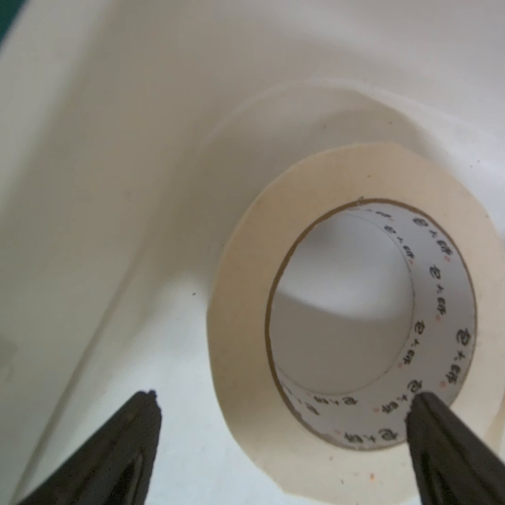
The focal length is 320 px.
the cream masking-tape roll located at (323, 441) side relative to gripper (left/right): right
